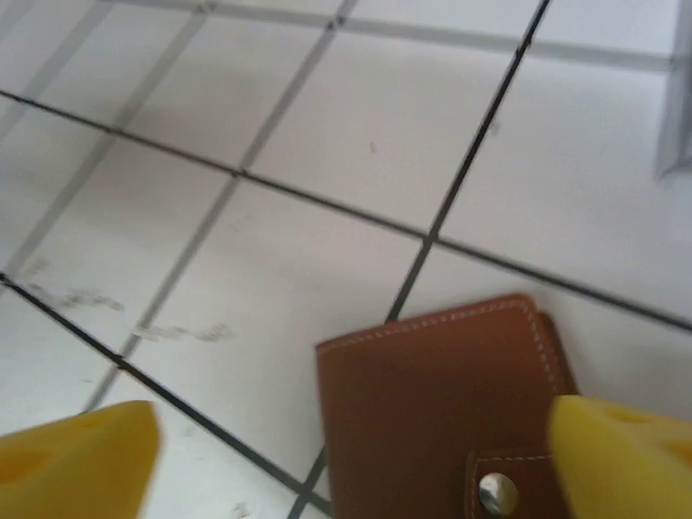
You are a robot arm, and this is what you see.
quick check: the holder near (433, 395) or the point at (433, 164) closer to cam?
The holder near (433, 395)
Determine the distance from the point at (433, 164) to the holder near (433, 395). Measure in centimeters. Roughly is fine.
Around 9 centimeters
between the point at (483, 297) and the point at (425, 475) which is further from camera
The point at (483, 297)
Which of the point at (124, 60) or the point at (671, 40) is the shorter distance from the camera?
The point at (671, 40)
